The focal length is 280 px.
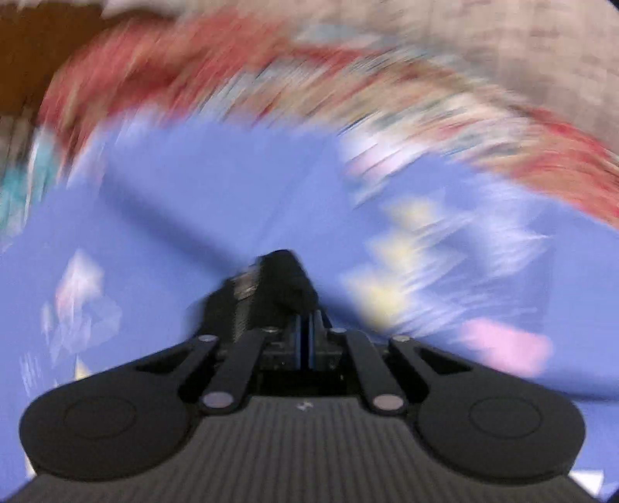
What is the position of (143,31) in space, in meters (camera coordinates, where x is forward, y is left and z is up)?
(0.561, 0.466, 0.628)

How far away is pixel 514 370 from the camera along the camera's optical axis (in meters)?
0.20

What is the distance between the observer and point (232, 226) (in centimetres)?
30.3

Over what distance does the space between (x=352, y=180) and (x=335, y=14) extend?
2.880 feet

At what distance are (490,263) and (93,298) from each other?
0.41 meters

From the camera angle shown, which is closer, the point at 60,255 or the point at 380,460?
the point at 380,460

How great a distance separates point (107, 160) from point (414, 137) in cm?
50.8

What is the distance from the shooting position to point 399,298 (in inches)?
9.63

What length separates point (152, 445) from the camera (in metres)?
0.04

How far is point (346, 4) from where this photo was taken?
712 mm

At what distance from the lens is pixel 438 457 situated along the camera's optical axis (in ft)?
0.12

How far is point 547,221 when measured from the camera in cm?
23.0

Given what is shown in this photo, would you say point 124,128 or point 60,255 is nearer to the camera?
point 60,255

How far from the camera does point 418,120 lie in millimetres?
319

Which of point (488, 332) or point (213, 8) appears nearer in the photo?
point (488, 332)

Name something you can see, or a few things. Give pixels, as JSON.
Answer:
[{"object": "zipper", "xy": [241, 312]}]

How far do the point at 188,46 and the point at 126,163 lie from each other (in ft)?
1.10

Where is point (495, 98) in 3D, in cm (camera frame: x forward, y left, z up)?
(44.9, -41.2, 31.7)
